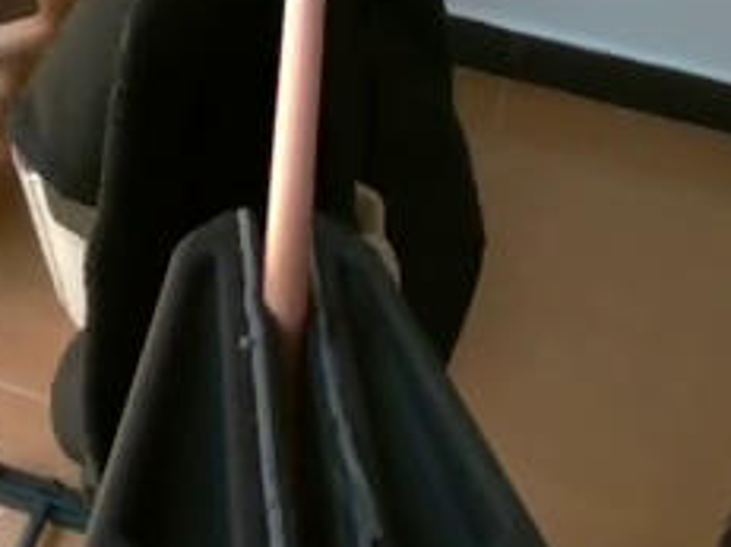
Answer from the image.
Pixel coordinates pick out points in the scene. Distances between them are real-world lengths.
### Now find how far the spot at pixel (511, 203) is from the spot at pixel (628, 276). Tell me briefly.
I get 0.20 metres.

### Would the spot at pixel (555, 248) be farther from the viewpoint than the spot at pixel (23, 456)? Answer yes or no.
yes

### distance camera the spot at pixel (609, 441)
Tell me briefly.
Approximately 1.36 metres.

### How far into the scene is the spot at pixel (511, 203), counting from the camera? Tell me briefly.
About 1.59 metres.

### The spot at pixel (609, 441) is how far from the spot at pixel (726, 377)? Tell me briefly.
Approximately 0.20 metres.

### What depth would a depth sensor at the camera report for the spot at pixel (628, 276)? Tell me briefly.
That's 1.53 metres.

